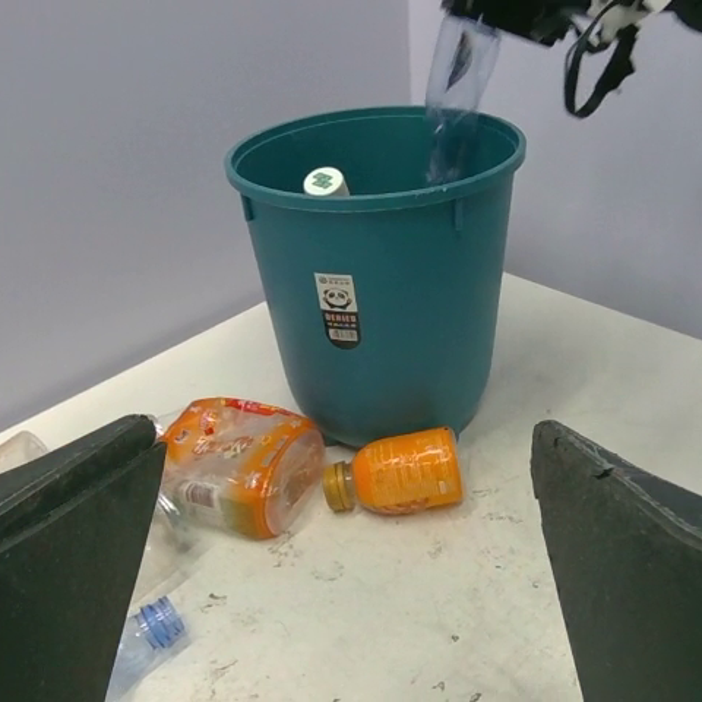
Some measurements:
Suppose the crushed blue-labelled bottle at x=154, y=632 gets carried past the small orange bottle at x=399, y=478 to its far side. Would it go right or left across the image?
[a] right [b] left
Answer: a
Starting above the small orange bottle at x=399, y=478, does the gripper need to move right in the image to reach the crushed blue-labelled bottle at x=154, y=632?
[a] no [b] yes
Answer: a
